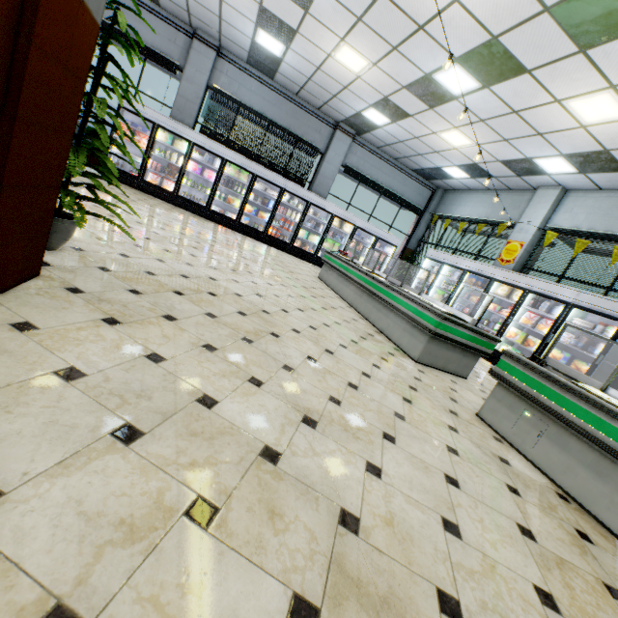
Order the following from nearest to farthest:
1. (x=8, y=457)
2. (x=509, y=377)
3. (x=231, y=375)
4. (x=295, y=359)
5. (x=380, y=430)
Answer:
(x=8, y=457) < (x=231, y=375) < (x=380, y=430) < (x=295, y=359) < (x=509, y=377)

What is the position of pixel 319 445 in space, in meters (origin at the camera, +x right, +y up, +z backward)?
(0.06, -0.75, -1.71)

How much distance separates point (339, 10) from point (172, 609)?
27.2ft

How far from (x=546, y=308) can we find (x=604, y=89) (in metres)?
4.15

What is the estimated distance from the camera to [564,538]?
6.26ft

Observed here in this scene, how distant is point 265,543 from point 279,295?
3684 millimetres

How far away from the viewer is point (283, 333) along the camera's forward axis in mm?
3145

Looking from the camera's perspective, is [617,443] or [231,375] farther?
[617,443]

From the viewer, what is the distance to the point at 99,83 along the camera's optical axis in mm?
2301

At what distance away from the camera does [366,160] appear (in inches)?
475

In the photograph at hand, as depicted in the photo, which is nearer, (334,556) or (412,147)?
(334,556)

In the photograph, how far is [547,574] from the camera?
1.54 m

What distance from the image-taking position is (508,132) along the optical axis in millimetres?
7227

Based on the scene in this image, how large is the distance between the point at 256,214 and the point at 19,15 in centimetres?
1010

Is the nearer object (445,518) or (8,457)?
(8,457)

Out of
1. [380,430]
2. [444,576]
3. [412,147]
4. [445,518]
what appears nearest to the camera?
[444,576]

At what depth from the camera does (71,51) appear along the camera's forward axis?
1582 mm

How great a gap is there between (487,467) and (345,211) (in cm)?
1020

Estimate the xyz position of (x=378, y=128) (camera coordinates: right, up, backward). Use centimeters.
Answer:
(229, 598, -1026)

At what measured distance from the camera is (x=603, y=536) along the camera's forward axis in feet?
7.00

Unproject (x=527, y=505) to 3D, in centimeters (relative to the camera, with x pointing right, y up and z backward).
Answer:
(147, -132, -208)

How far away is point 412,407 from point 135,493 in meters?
2.37

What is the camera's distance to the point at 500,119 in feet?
22.6
